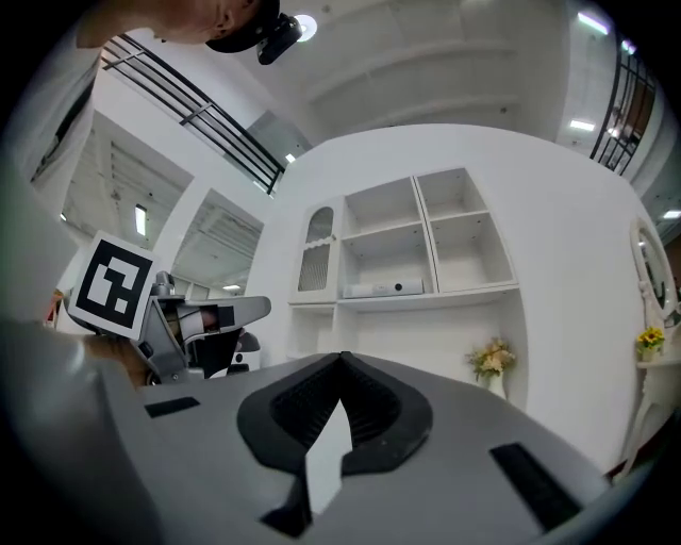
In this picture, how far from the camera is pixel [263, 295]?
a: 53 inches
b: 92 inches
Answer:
a
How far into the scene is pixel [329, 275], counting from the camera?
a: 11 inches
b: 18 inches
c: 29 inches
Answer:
c
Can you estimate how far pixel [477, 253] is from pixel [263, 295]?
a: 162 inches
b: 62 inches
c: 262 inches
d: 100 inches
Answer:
b
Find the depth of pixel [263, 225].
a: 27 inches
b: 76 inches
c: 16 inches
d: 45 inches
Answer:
b
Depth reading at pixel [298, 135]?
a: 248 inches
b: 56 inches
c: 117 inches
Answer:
c
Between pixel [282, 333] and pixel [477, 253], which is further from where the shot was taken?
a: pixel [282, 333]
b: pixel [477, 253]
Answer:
a
